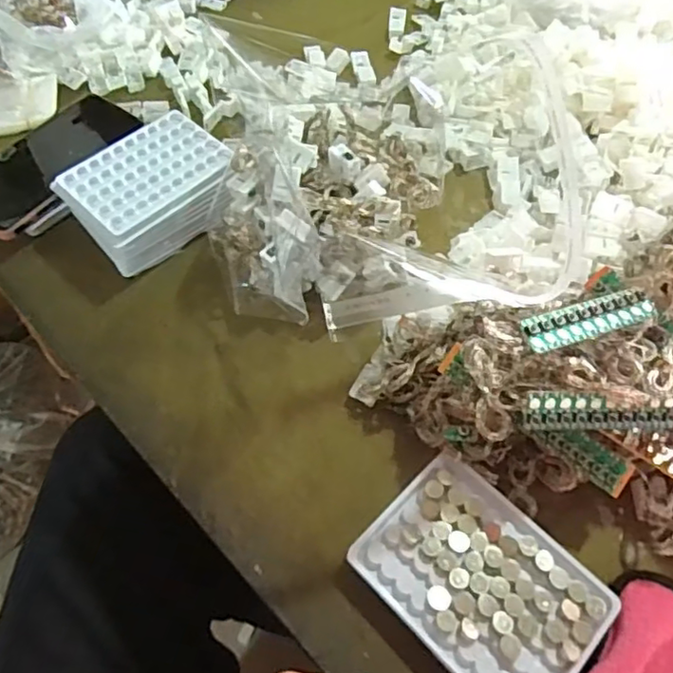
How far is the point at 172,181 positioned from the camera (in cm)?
48.2

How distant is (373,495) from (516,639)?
4.48 inches

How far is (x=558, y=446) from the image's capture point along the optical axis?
36.8 centimetres

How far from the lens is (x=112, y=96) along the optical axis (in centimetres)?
61.6

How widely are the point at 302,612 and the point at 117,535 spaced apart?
0.199m

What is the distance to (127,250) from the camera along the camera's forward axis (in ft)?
1.531

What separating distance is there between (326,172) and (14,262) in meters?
0.266

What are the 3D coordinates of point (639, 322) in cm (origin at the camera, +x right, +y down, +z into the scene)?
(18.3, -0.9, 36.5)

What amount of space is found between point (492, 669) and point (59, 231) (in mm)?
453

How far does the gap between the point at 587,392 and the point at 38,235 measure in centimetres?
44.3

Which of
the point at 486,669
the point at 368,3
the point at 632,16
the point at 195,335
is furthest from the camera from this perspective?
the point at 368,3

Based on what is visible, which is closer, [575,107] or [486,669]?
[486,669]

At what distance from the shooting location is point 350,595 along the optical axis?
368mm

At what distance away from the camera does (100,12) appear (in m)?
0.595

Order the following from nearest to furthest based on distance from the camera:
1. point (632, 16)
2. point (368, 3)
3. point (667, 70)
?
point (667, 70), point (632, 16), point (368, 3)

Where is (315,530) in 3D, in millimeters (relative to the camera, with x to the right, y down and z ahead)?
(-13, 121, 390)

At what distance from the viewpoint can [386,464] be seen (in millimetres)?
413

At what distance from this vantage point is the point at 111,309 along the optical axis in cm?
48.4

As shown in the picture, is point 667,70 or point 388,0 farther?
point 388,0

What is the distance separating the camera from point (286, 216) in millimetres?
430

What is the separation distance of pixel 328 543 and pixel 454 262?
0.230 m

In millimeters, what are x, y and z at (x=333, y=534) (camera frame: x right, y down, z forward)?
(-2, 123, 389)

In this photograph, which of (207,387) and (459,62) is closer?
(207,387)
